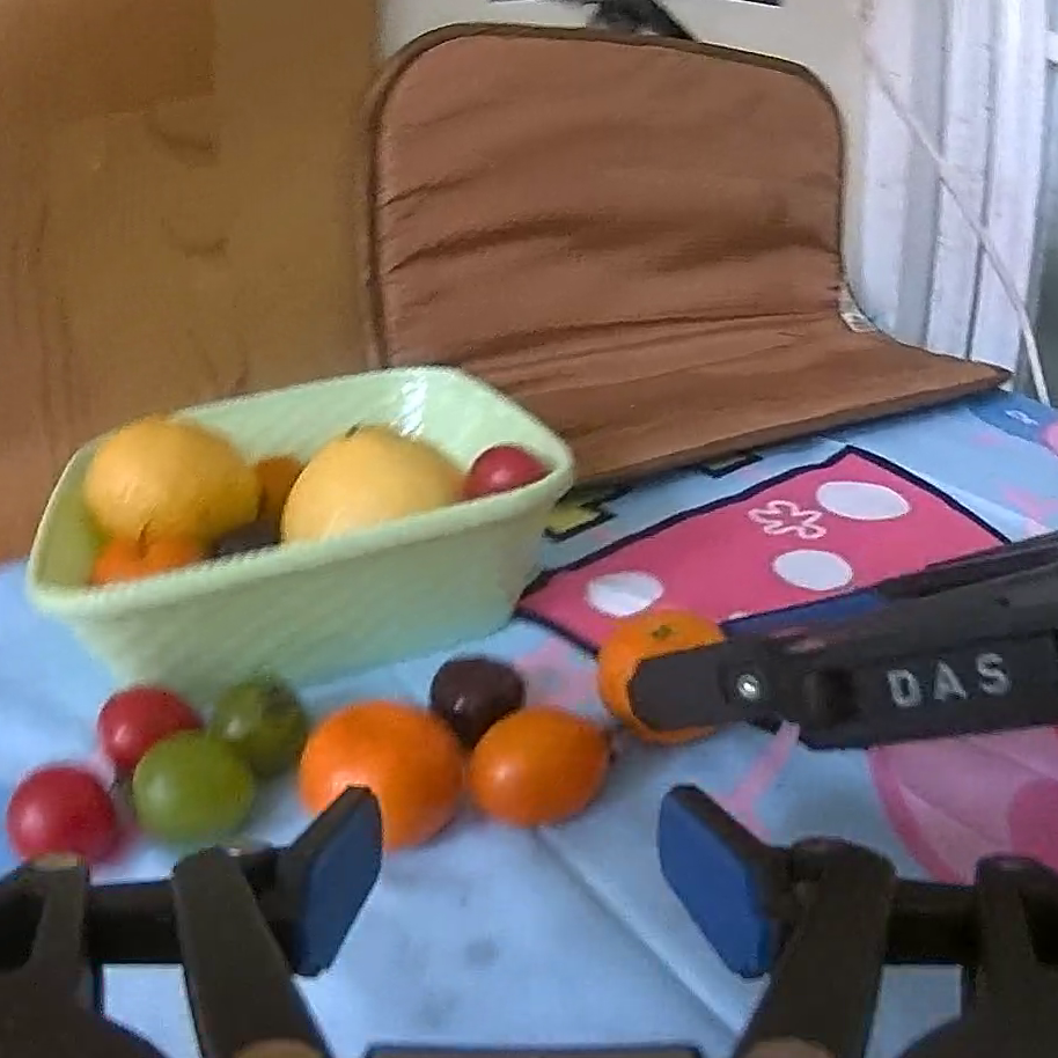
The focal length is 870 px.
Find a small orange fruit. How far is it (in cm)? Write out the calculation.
Location: (541, 763)
Endpoints: (479, 744), (598, 791)
Size in the image = sqrt((598 - 479)^2 + (791 - 744)^2) = 128 px
Physical size ≈ 3.0 cm
Distance = focal length * physical size / size in the image = 870 * 3.0 / 128 = 20.4 cm
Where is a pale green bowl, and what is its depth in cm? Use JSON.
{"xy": [309, 611], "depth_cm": 23.9}
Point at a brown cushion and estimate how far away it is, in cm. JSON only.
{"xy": [604, 225], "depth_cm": 47.8}
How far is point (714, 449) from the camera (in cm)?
37.8
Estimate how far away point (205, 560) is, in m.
0.290
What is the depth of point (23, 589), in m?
0.327
